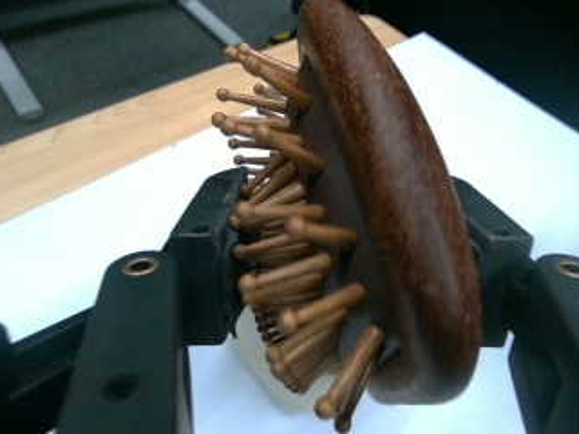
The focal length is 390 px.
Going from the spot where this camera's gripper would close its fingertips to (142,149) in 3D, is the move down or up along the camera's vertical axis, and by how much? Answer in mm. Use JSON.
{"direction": "up", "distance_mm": 66}

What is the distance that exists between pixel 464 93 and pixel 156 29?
1.453 m

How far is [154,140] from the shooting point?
0.387 metres

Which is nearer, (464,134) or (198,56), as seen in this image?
(464,134)

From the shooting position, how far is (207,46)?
1.557 m

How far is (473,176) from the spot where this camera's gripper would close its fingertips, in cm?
33.1

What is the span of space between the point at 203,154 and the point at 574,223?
0.364 metres

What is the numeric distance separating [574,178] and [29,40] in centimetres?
171.0

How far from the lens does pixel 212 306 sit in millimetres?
85

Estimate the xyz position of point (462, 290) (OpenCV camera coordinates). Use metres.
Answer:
(0.028, 0.012, 0.061)

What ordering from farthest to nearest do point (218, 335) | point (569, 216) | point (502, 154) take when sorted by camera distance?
1. point (502, 154)
2. point (569, 216)
3. point (218, 335)

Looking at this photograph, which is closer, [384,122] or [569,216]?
[384,122]

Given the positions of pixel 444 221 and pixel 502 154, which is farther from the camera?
pixel 502 154

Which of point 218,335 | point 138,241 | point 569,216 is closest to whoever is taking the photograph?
point 218,335

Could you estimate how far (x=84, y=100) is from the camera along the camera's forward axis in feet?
4.280

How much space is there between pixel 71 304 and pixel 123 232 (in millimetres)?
63

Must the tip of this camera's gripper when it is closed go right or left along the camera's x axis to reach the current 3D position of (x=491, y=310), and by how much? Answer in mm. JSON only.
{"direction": "right", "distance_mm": 29}

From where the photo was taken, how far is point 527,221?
0.366 m

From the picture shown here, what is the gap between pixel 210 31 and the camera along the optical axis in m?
1.579

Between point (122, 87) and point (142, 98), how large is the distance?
1074 mm

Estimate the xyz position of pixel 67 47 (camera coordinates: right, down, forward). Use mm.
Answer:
(-797, -610, 1442)

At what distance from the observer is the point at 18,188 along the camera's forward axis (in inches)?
13.20

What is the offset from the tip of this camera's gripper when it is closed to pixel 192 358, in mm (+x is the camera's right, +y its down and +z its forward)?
(-78, 91, 148)

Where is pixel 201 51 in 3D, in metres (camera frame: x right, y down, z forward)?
(-0.338, -0.640, 1.532)

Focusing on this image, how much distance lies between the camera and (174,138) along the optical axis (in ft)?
1.284

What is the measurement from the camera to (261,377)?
0.803 ft
